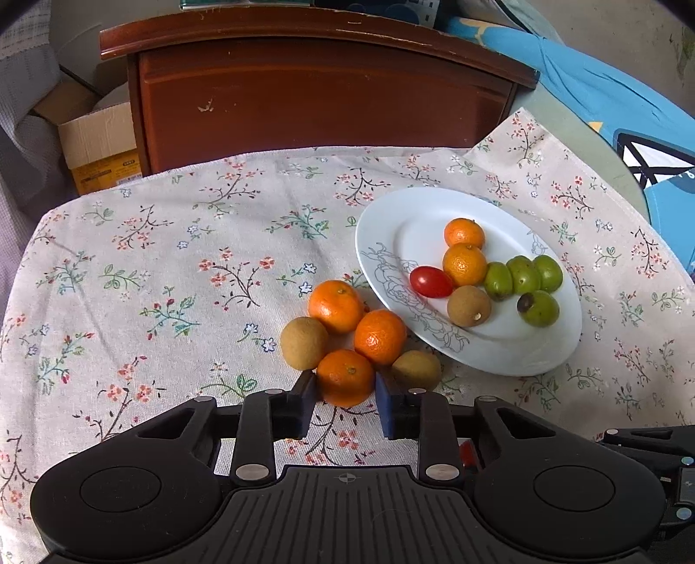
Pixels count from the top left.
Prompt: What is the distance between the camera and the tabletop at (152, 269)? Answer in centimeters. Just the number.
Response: 20.4

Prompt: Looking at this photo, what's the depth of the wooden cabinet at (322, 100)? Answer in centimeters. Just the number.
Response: 27.9

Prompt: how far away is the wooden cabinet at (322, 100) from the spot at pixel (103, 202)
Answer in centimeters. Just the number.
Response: 23.6

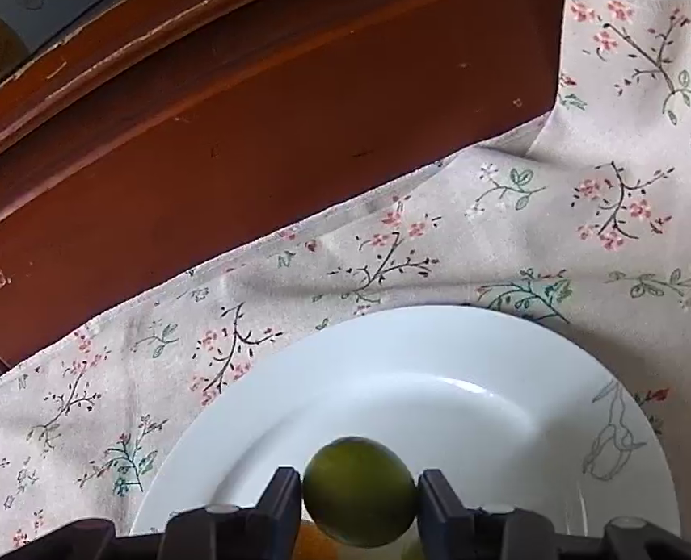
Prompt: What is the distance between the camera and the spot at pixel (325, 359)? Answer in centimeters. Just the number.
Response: 25.5

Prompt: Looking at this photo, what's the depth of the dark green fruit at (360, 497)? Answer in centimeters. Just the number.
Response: 13.1

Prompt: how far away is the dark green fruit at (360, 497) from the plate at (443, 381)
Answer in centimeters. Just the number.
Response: 10.3

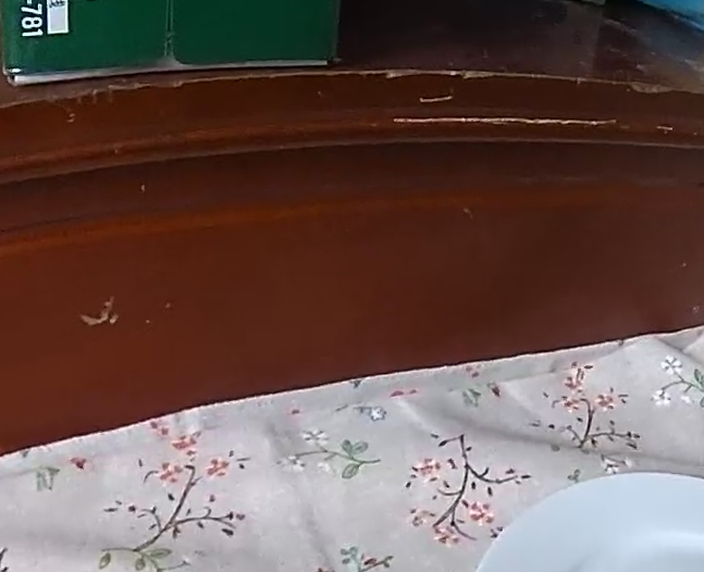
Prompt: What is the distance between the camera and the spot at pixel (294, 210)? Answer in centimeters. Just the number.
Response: 32.3

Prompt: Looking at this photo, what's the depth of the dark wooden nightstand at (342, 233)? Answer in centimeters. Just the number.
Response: 33.8

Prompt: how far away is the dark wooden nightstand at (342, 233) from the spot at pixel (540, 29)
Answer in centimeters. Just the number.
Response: 16.7

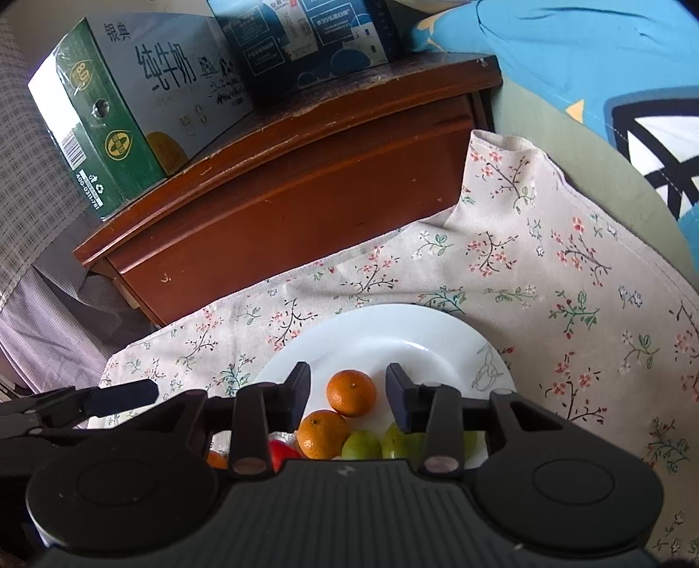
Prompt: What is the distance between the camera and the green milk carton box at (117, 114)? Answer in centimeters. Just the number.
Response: 20.4

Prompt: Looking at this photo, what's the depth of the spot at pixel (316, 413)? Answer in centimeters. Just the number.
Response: 20.2

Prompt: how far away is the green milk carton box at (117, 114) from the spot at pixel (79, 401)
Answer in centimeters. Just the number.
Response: 23.8

